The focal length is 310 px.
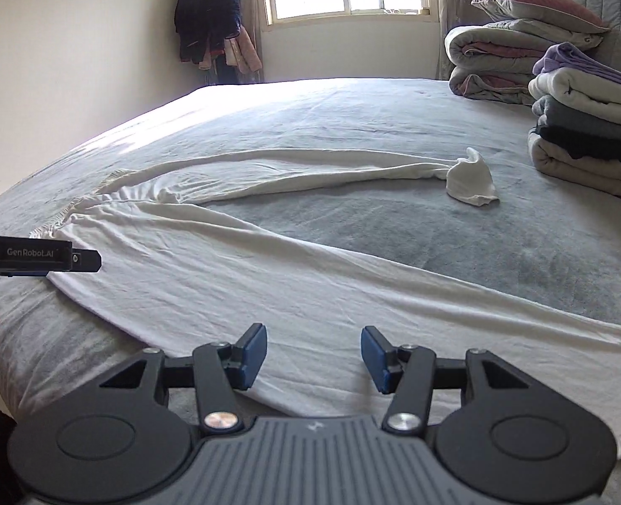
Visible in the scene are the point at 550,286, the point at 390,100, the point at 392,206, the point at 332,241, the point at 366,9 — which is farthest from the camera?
the point at 366,9

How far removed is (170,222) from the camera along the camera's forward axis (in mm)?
312

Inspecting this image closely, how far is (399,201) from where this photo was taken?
0.30m

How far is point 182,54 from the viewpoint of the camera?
210.8cm

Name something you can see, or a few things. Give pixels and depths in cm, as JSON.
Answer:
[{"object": "bed", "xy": [352, 115], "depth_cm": 66.2}]

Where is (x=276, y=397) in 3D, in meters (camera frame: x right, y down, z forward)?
(-0.018, 0.075, 0.150)

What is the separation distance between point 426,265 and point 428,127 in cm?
42.7

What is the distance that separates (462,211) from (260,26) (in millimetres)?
2841

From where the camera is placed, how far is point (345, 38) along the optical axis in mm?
2141

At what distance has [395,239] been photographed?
0.26 meters

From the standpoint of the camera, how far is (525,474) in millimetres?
34

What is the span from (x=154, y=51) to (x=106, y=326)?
8.639ft

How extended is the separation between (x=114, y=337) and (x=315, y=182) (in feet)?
0.85

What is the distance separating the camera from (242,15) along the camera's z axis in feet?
6.92

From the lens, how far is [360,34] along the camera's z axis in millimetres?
2091

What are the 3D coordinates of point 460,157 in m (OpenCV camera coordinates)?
(0.220, -0.140, 0.407)

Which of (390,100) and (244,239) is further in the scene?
(390,100)

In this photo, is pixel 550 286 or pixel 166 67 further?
pixel 166 67
